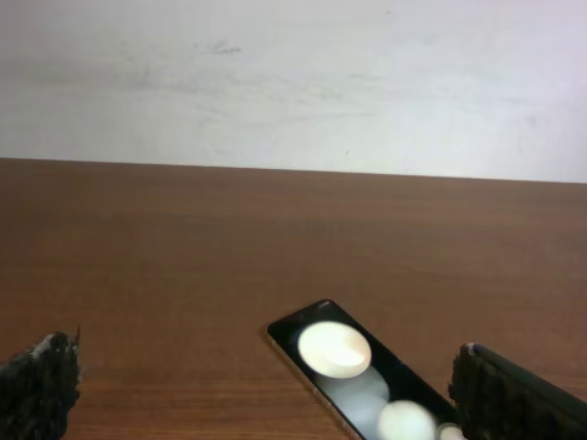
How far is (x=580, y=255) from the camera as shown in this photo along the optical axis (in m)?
0.48

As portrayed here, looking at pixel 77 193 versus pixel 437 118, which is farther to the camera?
pixel 437 118

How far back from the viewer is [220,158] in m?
0.62

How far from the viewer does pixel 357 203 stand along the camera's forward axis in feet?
1.81

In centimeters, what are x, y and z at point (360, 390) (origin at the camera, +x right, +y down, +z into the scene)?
(4.8, 12.4, 29.3)

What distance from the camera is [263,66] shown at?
0.56 metres

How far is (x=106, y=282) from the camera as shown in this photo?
1.225 feet

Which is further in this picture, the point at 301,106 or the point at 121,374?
the point at 301,106

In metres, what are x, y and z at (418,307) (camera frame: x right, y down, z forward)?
(0.115, 0.081, 0.377)

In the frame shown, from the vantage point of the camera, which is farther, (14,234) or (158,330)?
(14,234)

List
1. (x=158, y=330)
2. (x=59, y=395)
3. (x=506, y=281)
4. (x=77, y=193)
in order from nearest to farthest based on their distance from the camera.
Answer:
(x=59, y=395) → (x=158, y=330) → (x=506, y=281) → (x=77, y=193)

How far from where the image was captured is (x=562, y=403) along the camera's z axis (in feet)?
0.22

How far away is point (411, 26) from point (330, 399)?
48.2cm

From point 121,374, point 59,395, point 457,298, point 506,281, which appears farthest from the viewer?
point 506,281

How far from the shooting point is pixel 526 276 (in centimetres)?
43.5

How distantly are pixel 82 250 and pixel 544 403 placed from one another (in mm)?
433

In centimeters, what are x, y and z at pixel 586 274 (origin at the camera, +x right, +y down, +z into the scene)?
(31.5, 5.8, 44.7)

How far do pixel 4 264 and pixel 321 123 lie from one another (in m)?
0.44

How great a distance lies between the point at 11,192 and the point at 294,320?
42.4 cm

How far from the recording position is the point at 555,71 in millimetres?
583

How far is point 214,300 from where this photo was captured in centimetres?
36.5

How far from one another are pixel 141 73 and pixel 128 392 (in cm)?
44.2

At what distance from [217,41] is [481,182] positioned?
1.480 ft
